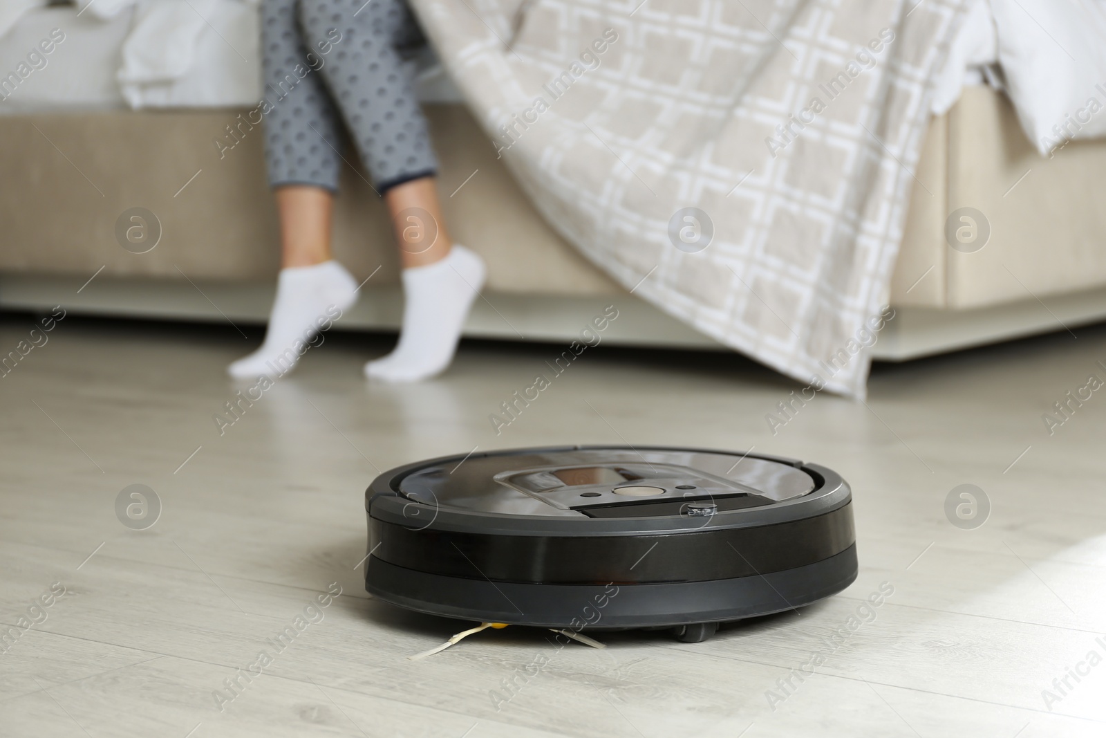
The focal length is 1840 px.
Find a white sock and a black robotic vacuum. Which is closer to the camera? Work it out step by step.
White sock: at (431, 317), depth ~ 225.8 cm
Black robotic vacuum: at (607, 536), depth ~ 132.8 cm
Compare the depths: 132.8 < 225.8
Answer: black robotic vacuum
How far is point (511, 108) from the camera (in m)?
2.17
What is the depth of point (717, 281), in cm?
208.5
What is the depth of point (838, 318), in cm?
203.0
